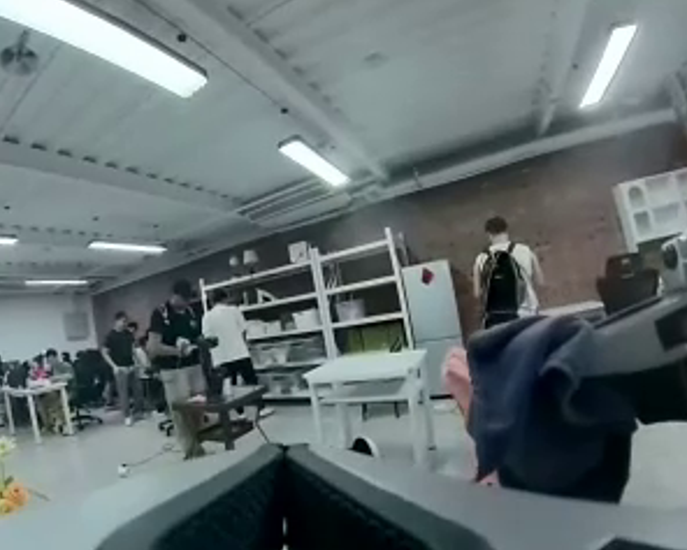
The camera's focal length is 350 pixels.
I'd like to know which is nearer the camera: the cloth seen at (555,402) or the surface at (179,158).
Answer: cloth seen at (555,402)
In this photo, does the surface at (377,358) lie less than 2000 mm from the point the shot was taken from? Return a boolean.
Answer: false
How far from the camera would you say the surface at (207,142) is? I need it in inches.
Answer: 117.5
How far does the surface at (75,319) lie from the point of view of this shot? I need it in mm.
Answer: 5072
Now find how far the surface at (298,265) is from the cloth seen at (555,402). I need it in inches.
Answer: 177.1
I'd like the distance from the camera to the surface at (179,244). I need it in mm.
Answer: 5457
